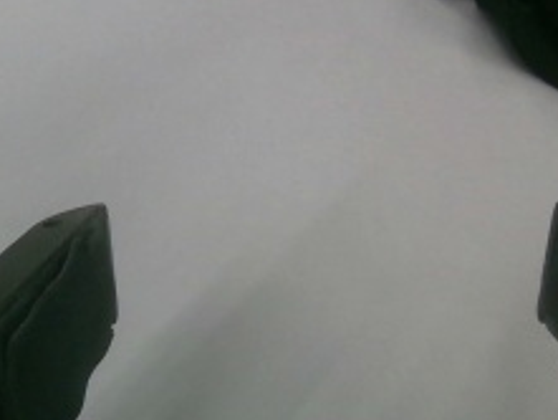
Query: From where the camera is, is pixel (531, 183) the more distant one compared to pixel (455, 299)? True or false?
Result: True.
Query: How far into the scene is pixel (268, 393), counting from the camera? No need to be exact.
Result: 14 cm.
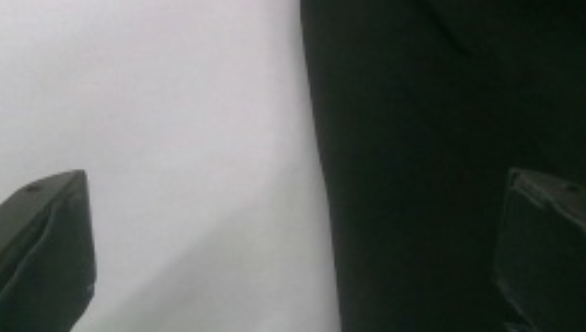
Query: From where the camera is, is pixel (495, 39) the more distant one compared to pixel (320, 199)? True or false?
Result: True.
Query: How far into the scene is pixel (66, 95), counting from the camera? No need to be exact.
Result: 16 cm.
